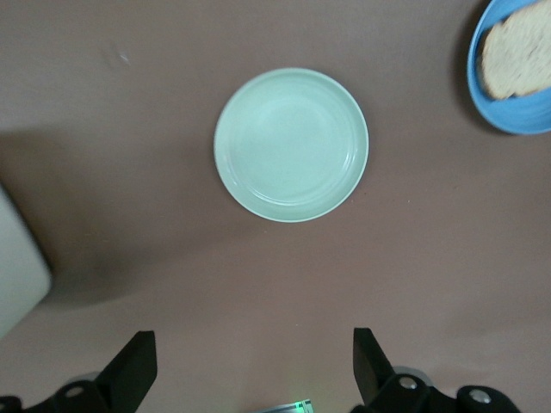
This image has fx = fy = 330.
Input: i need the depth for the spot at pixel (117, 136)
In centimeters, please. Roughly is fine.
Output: It's 44 cm away.
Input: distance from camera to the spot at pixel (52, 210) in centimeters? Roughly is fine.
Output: Roughly 47 cm from the viewpoint.
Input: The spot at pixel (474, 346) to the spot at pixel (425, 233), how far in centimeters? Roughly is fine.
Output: The distance is about 26 cm.
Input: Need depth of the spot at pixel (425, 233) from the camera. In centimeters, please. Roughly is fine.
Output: Approximately 51 cm.
